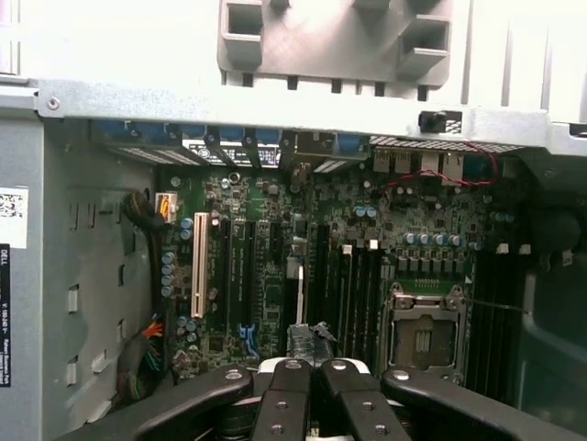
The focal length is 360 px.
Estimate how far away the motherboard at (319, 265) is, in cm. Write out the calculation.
Real span: about 27.1 cm
Endpoints: (163, 264), (474, 267)
Span in the image = sqrt((474 - 163)^2 + (267 - 264)^2) = 311 px
Depth = focal length * real span / span in the image = 360 * 27.1 / 311 = 31.4 cm
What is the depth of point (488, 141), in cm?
16.1
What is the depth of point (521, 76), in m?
0.334
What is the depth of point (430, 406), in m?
0.090
